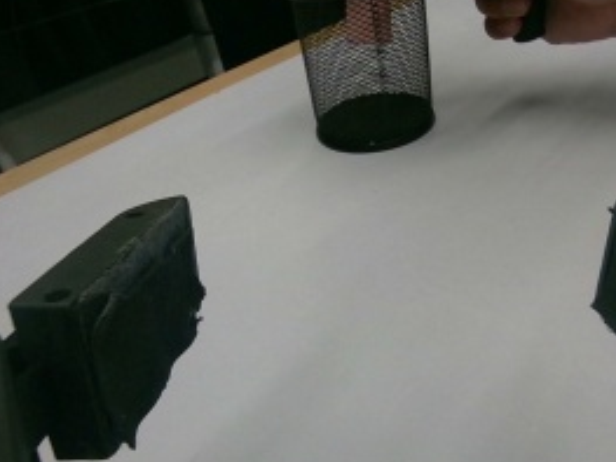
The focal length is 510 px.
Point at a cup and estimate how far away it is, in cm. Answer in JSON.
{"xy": [359, 22], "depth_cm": 28.5}
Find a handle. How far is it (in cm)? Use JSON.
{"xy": [532, 29], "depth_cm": 31.8}
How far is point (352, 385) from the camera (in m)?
0.187
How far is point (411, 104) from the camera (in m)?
0.326
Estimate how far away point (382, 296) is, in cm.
22.3
